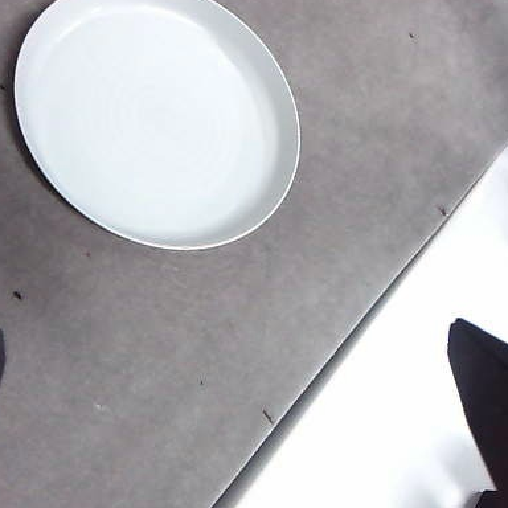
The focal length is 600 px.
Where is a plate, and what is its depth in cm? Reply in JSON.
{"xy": [155, 113], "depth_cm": 38.8}
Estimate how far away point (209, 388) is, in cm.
34.7
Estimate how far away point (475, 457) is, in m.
0.41
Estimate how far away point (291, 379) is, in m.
0.37
